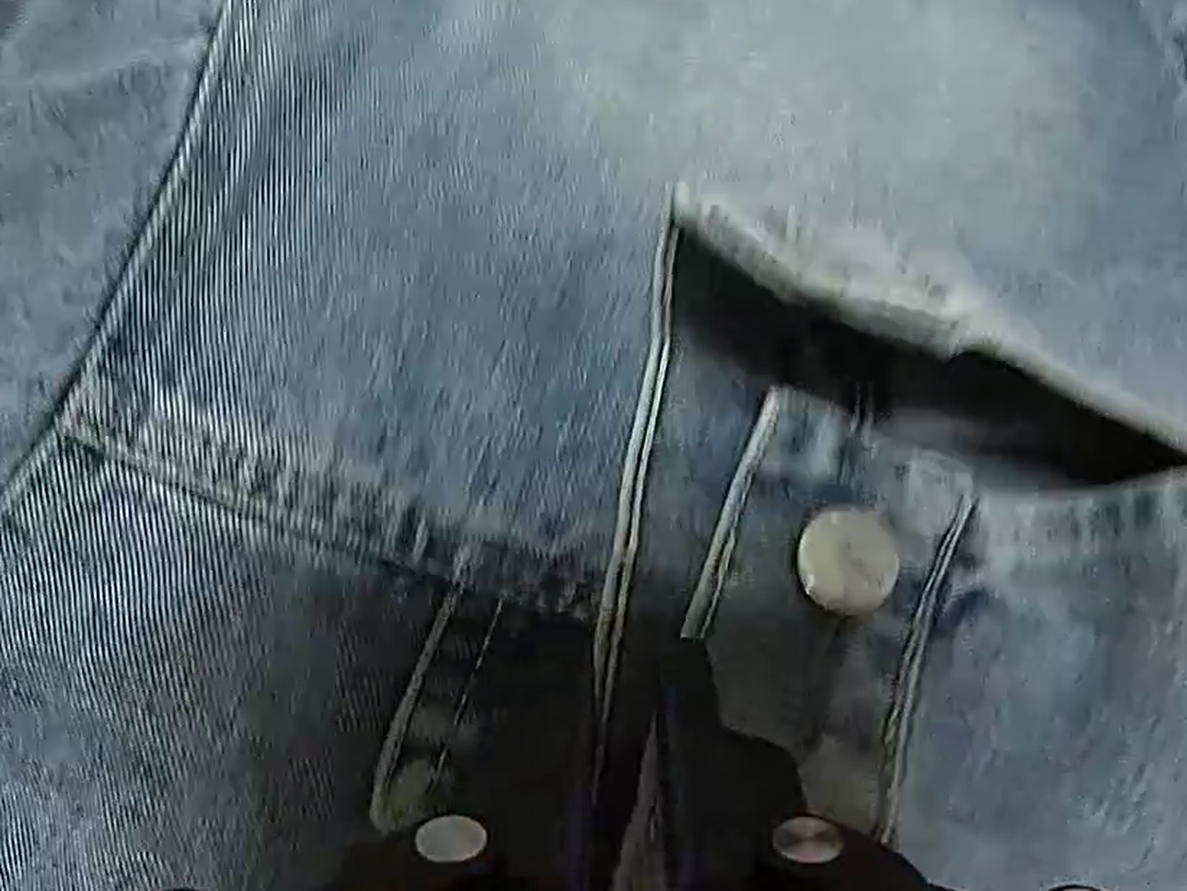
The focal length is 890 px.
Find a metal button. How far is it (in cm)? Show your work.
Location: (845, 559)
Endpoints: (848, 507), (848, 617)
Size in the image = 617 − 507 = 110 px
Physical size ≈ 1.5 cm
Distance = focal length × physical size / size in the image = 890 × 1.5 / 110 = 12.1 cm
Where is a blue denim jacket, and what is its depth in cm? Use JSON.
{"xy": [556, 72], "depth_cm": 13.5}
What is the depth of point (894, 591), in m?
0.120
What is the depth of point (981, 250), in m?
0.140
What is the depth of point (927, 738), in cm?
11.7
